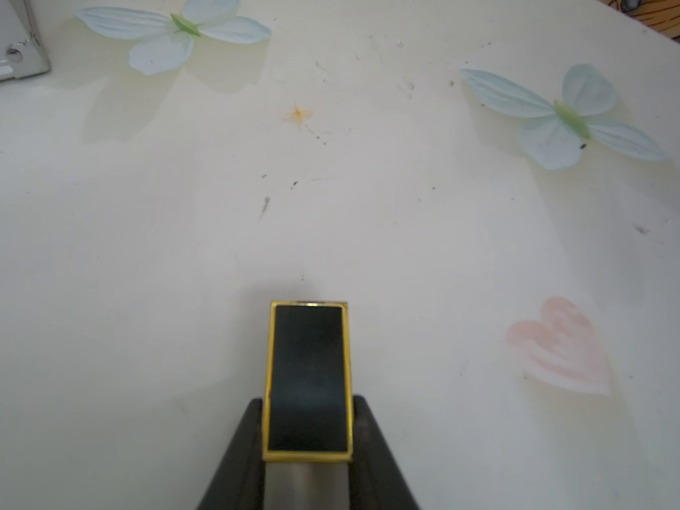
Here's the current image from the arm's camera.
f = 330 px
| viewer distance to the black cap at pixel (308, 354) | 8.9 centimeters |
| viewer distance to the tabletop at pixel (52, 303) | 10.8 centimeters |
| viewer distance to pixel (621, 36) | 27.3 centimeters |
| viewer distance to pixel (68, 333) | 10.5 centimeters |
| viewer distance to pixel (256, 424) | 8.3 centimeters |
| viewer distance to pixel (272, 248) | 13.3 centimeters |
